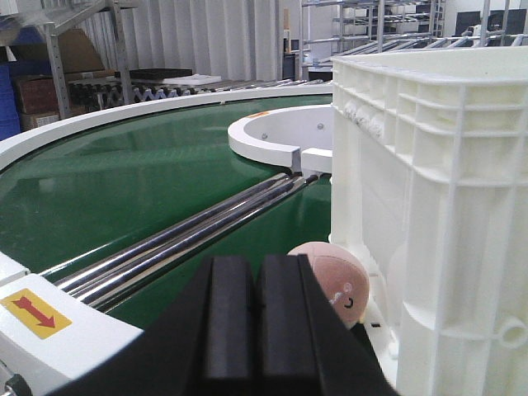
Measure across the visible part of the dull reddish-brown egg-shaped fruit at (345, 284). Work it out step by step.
True span ~ 6.8 cm
Edges: (311, 241), (365, 309)
Span in the image = sqrt((365 - 311)**2 + (309 - 241)**2) = 87 px
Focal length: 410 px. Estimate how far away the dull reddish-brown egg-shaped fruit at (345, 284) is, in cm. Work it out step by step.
Depth = focal length * true span / span in the image = 410 * 6.8 / 87 = 32.0 cm
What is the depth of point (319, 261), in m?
0.327
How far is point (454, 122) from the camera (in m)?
0.193
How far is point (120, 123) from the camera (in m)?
1.516
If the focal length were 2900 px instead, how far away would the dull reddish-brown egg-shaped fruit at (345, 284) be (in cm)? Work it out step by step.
Depth = focal length * true span / span in the image = 2900 * 6.8 / 87 = 226.7 cm
